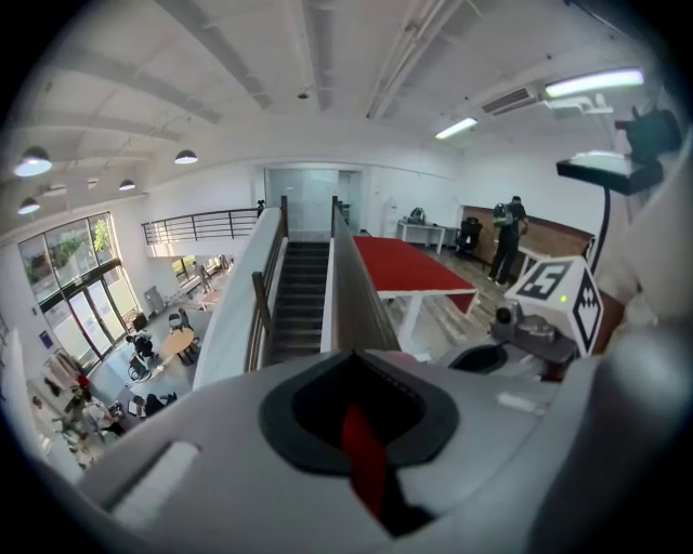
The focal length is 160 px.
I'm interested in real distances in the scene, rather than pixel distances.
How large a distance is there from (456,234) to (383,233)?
1.881 meters

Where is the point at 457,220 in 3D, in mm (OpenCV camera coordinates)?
(3071, -1399, 3910)

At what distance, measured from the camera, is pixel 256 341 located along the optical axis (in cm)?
216.9

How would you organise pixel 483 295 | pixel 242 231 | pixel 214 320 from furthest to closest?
pixel 242 231, pixel 483 295, pixel 214 320

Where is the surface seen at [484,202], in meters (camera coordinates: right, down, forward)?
(3.113, -1.532, 2.871)

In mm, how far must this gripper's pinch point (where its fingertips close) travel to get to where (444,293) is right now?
675

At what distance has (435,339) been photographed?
1.197m

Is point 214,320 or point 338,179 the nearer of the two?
point 214,320

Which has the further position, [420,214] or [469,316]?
[420,214]

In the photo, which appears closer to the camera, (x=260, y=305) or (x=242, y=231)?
(x=260, y=305)

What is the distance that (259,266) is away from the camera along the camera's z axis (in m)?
2.495

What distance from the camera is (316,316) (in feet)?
9.726

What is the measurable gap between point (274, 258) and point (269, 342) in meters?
1.571

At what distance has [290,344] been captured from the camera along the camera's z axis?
101.67 inches

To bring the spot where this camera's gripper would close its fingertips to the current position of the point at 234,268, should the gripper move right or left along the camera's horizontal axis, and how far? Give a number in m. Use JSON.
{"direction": "left", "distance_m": 1.449}

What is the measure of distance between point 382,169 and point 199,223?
4.918 meters

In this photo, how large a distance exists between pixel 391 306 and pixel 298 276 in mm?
2216

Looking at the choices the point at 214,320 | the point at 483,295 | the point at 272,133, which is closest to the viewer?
the point at 214,320

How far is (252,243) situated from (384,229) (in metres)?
2.992

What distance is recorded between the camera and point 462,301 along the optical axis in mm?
701

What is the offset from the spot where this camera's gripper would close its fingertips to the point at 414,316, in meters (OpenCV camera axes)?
(0.352, 0.194, 0.707)

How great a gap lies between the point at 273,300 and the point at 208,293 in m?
4.123

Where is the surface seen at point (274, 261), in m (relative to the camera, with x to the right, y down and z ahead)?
(-1.409, -0.179, 3.015)

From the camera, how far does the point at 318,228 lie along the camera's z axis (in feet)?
16.563

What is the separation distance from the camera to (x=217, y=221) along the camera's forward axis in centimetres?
344.7

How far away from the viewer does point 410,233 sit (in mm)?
3990

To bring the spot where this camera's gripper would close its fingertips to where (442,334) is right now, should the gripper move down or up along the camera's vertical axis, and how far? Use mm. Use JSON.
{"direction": "down", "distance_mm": 505}
